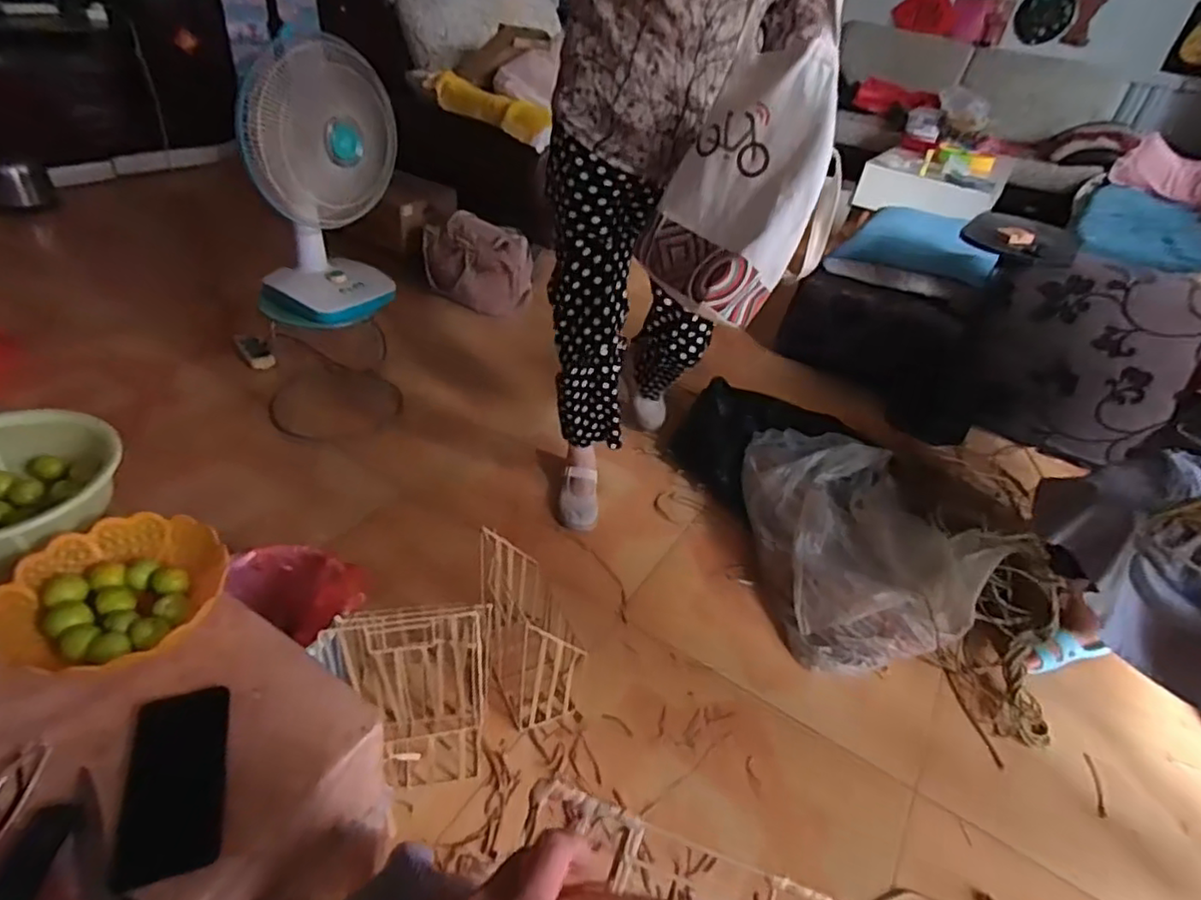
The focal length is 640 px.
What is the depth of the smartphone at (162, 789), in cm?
56.6
